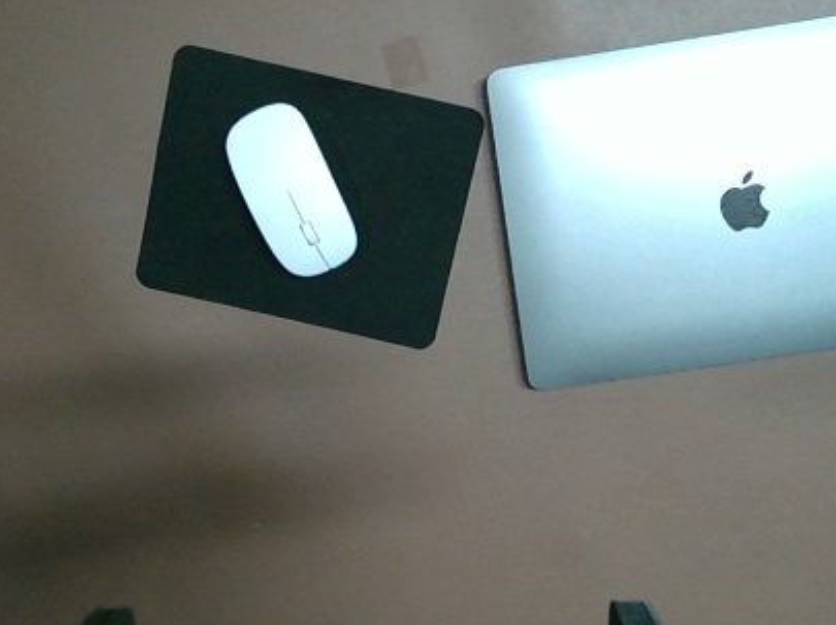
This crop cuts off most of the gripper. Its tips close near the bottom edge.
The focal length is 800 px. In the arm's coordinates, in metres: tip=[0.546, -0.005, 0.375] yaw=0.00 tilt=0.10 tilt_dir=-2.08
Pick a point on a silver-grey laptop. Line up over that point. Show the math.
Silver-grey laptop: pixel (758, 192)
Where the gripper would land: (439, 315)
Gap right in the image: about 0.206 m
Gap up in the image: about 0.077 m
Image right, in the arm's axes = (cos(yaw), sin(yaw)) = (cos(0.00), sin(0.00)) = (1.000, 0.000)
Image up, in the arm's axes = (-sin(yaw), cos(yaw)) = (0.000, 1.000)
Move = gap right * image right + gap up * image up = 0.206 * (1.000, 0.000) + 0.077 * (0.000, 1.000) = (0.206, 0.077) m
Target = tip + move = (0.546, -0.005) + (0.206, 0.077) = (0.752, 0.072) m
Distance to move = sqrt(0.206^2 + 0.077^2) = 0.220 m
Already lined up (within 0.02 m)? 0.220 >= 0.02, so no
